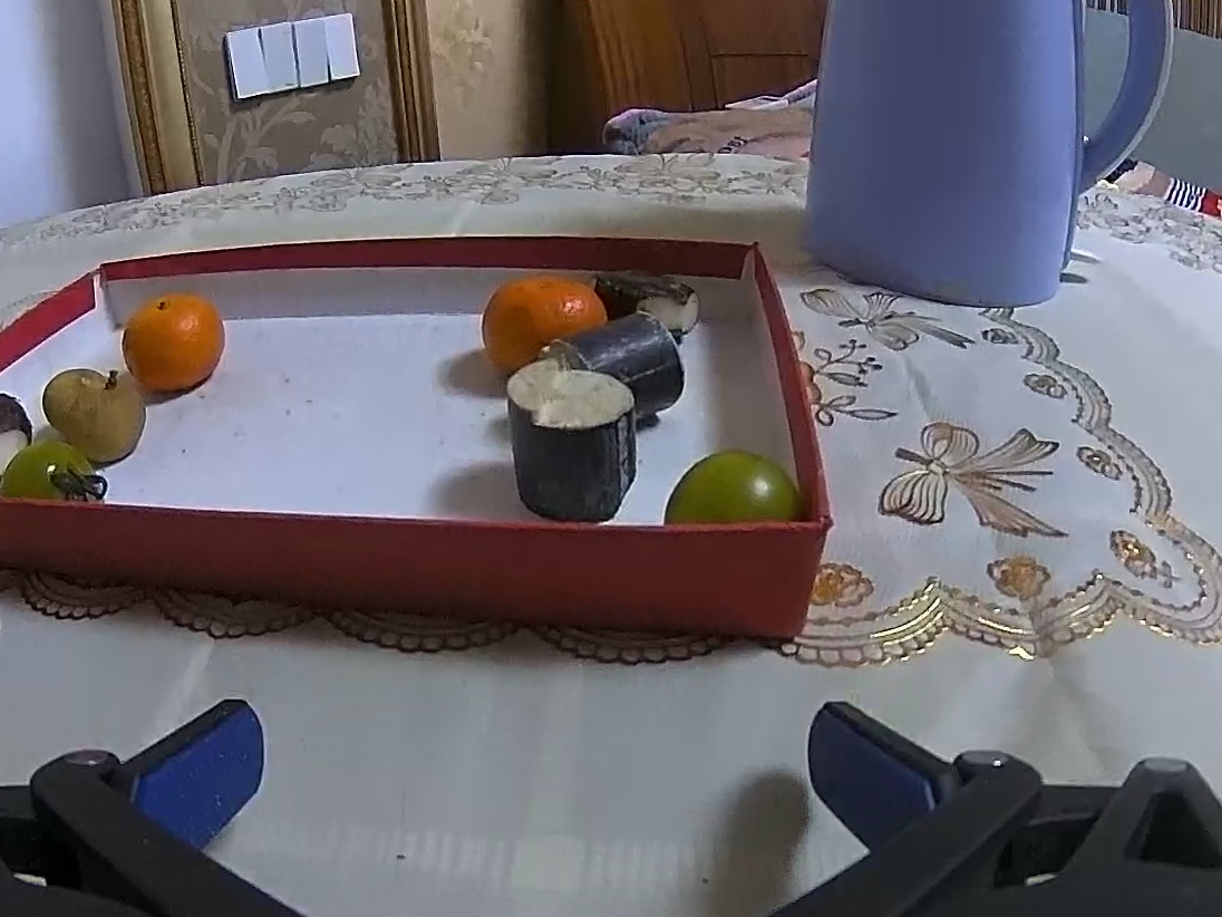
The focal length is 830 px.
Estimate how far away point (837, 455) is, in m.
0.251
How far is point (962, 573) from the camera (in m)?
0.200
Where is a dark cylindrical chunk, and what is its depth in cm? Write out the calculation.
Location: (568, 420)
Edges: (511, 440), (633, 440)
Size in pixels = 633 - 511 = 122 px
True size ≈ 3.2 cm
Distance = focal length · true size / size in pixels = 830 · 3.2 / 122 = 21.8 cm
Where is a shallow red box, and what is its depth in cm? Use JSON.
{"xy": [369, 490], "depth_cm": 24.6}
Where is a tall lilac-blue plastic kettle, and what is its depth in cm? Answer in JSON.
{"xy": [951, 173], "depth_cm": 33.2}
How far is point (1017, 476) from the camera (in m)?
0.231
